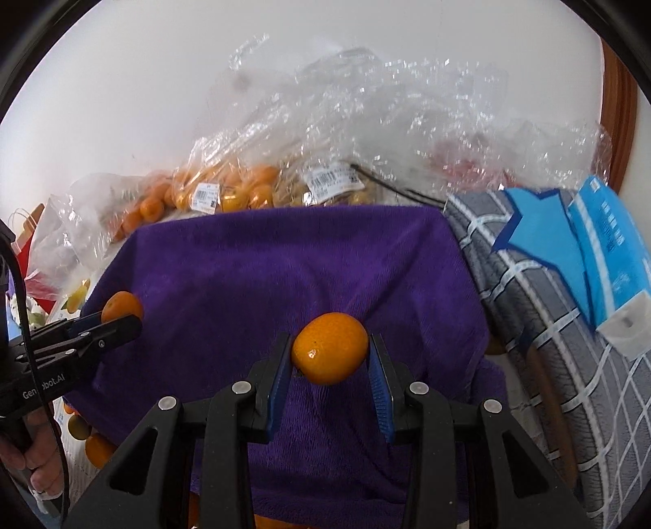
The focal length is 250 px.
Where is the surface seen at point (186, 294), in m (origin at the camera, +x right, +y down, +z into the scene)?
(-0.126, 0.015, 0.195)

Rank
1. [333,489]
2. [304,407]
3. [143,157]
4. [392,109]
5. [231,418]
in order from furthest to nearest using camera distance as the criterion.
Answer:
[143,157] → [392,109] → [304,407] → [333,489] → [231,418]

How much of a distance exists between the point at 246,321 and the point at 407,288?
115mm

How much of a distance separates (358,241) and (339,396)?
0.117 metres

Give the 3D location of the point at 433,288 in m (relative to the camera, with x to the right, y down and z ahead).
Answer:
(0.068, 0.008, 0.156)

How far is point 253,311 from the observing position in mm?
177

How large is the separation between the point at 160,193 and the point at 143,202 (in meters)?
0.033

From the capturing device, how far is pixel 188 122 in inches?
11.43

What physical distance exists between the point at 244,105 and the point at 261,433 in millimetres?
356

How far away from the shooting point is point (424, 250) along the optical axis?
17.0 cm

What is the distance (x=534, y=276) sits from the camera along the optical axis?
0.375 ft

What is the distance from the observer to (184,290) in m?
0.199

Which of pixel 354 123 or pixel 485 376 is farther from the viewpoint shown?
pixel 354 123

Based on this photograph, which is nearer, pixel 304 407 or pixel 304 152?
pixel 304 407

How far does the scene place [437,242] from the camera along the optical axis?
16.7cm

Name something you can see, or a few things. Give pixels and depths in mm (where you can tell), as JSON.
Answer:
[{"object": "grey checked cloth", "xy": [549, 326]}, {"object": "glossy orange tangerine", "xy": [330, 348], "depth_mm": 100}, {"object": "blue tissue pack", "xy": [610, 252]}]

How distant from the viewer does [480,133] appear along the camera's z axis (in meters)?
0.223

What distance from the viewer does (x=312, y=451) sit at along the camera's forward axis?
0.361 ft
